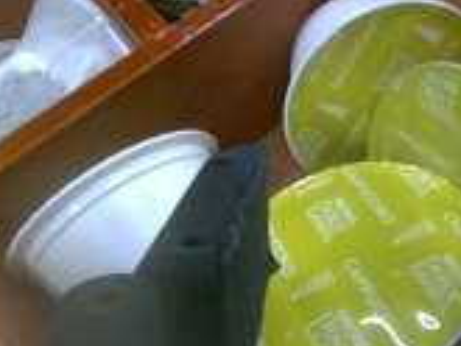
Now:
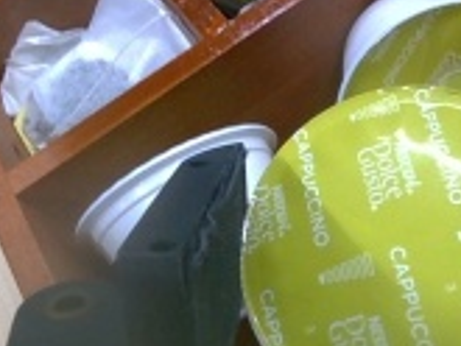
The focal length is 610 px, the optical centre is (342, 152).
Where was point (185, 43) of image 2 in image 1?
[125, 49]
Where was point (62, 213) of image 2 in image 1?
out of view
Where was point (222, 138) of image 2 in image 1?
[164, 145]
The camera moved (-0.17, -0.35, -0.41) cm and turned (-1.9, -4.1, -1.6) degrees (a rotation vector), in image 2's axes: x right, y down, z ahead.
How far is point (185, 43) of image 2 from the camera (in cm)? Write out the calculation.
Match in image 1: (125, 49)
Lens distortion: small
With the camera's turn undone = (125, 49) rotated by (1.9, 4.1, 1.6) degrees = (175, 25)
Shift in y = 25 - 43 = -18 px
Pixels from centre = 25 - 152 = -127 px
Depth = (focal length * move down - pixels from centre * move ahead) / shift = (610 * (-0.35) - (-127) * (-0.41)) / (-18) = (-213.5 - 52.07) / (-18) = -265.57 / (-18) = 14.8 cm
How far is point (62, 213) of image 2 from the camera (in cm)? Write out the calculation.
Match in image 1: out of view, so can't triangulate
Depth ≈ 14.1 cm
